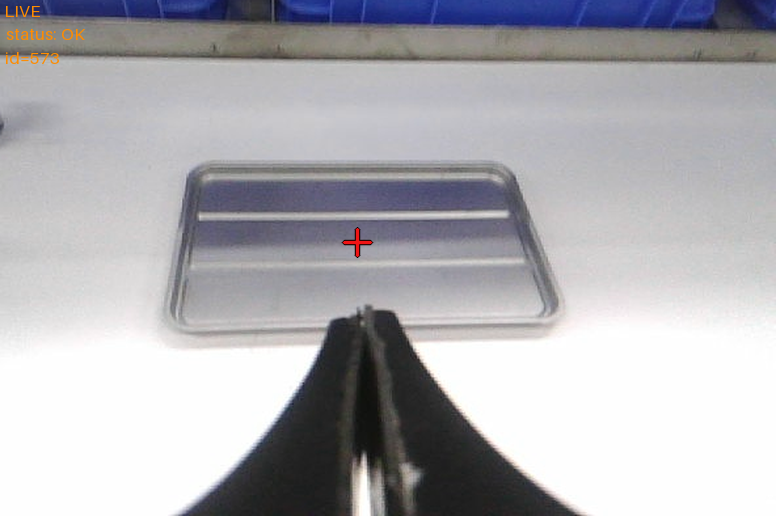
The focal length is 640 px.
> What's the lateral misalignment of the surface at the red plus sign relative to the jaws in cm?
left by 0.2 cm
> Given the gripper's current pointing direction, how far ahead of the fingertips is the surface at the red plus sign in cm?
around 28.8 cm
